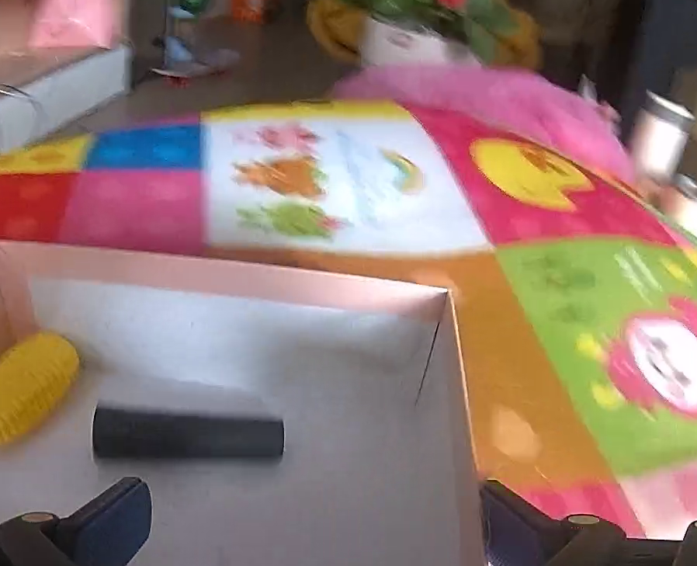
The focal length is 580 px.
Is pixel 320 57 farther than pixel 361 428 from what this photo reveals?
Yes

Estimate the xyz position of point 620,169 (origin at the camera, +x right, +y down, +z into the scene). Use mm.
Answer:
(313, -136, 608)

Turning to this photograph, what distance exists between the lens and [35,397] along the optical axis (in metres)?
0.19

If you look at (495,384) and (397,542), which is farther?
(495,384)

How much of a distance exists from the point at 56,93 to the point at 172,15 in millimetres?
969

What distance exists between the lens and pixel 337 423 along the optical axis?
0.21 m

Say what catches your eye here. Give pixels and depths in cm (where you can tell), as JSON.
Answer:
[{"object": "dark cylinder", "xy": [188, 433], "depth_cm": 19.1}, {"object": "ribbed yellow toy", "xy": [21, 389], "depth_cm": 18.7}, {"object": "pink box", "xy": [442, 369]}]

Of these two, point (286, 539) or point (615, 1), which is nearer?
point (286, 539)

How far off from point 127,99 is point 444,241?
2028 millimetres

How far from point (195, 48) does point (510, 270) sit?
2.84 m

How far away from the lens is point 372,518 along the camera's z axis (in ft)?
0.60

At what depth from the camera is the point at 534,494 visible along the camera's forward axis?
9.71 inches

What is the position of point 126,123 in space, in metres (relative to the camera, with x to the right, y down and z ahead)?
(-0.763, -0.578, 1.882)

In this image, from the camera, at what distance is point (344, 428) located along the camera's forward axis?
0.21 m

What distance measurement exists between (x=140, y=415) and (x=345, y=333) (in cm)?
8.0

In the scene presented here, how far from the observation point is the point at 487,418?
0.921 ft

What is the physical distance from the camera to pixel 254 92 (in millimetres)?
2337

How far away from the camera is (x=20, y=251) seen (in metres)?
0.20
